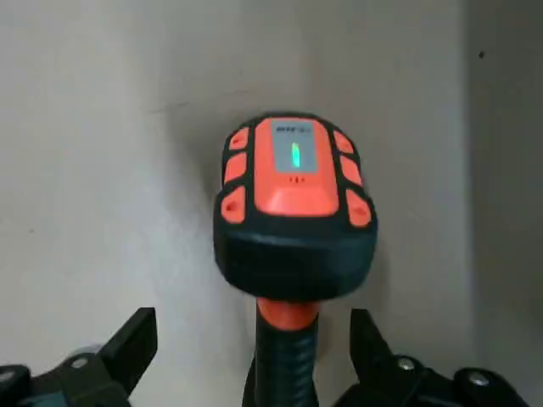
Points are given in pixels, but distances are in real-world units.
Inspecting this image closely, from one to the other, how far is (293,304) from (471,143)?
6.01 inches

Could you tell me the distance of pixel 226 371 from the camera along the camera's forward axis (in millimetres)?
251

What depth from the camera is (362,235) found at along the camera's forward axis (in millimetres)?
123

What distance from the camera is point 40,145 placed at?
0.660 feet

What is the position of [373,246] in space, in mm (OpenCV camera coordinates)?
(39, 15, 127)

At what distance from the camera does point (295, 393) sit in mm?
161

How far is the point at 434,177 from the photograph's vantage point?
0.209 meters

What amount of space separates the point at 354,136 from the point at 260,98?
2.41 inches

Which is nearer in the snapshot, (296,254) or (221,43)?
(296,254)

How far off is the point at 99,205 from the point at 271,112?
0.126 m

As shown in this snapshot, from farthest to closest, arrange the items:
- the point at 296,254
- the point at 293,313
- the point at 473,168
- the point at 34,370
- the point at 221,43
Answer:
the point at 34,370 > the point at 473,168 > the point at 221,43 > the point at 293,313 > the point at 296,254

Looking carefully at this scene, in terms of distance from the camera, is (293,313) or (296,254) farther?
(293,313)

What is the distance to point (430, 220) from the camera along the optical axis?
0.217 meters

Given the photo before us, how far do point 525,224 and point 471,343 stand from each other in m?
0.098

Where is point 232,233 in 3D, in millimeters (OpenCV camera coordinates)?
(-15, 9, 122)

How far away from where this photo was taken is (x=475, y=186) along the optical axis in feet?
0.691

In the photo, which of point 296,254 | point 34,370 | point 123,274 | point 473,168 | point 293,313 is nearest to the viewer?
point 296,254

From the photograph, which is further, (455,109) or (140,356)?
(455,109)

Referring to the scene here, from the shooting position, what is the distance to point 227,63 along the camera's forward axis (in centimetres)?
18.9

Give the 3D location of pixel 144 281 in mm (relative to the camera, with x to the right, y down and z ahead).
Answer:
(-89, 51, 229)

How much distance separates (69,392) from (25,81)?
0.613ft

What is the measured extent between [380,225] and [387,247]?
16mm

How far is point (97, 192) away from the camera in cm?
21.0
